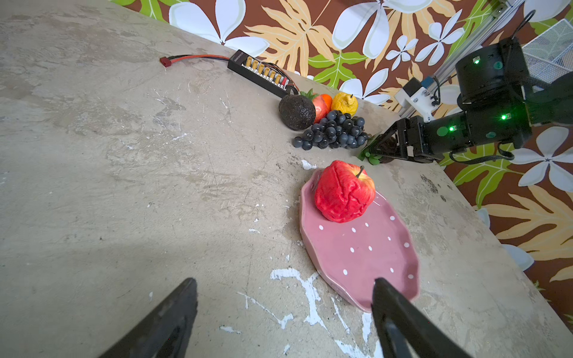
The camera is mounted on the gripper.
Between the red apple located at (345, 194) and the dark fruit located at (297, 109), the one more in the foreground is the red apple.
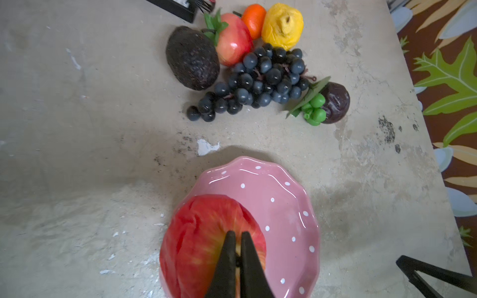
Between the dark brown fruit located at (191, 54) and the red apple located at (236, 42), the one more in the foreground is the dark brown fruit.
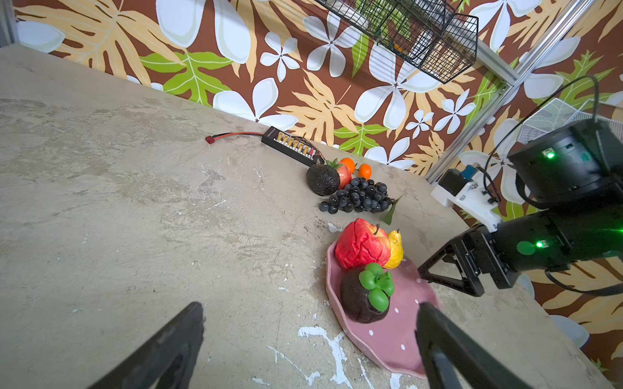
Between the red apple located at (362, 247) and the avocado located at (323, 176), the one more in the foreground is the red apple.
